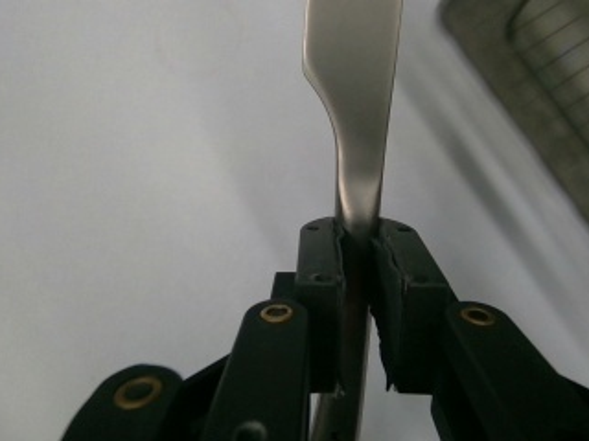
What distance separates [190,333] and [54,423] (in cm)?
6.6

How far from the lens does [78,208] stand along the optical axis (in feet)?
0.586

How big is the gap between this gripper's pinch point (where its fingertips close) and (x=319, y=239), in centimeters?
2.1

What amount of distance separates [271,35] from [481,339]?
162 mm

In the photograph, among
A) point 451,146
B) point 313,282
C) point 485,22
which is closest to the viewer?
point 313,282

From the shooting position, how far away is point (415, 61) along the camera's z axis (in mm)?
175

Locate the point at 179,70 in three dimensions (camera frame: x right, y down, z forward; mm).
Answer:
(-52, -68, 183)

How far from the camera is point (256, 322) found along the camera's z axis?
0.218 ft

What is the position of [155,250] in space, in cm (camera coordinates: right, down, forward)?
(-5.9, 1.3, 17.4)

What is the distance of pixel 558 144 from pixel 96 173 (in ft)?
0.631

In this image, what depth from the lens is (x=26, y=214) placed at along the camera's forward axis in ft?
0.590

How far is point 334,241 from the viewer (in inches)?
3.59

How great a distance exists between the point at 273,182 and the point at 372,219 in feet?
0.274

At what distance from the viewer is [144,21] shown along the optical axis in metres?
0.187

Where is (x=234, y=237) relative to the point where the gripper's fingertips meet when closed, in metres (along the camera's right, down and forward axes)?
(-0.040, 0.001, 0.061)

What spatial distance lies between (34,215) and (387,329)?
0.167m

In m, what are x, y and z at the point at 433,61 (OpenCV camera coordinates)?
(0.062, -0.071, 0.174)

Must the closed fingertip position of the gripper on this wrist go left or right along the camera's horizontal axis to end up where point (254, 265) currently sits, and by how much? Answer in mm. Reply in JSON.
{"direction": "left", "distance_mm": 31}

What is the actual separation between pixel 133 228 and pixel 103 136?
4.4 cm

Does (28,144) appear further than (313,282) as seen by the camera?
Yes

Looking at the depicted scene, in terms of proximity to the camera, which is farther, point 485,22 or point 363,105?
point 485,22

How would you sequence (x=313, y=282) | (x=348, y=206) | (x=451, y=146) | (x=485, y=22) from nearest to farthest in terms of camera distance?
1. (x=313, y=282)
2. (x=348, y=206)
3. (x=485, y=22)
4. (x=451, y=146)

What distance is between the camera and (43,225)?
17.9 centimetres

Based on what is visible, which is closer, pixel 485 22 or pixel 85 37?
pixel 485 22

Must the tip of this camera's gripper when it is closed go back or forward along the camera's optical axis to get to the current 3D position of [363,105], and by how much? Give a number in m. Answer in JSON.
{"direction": "back", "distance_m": 0.024}

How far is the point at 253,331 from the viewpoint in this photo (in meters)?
0.064

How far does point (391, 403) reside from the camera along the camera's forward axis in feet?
0.512
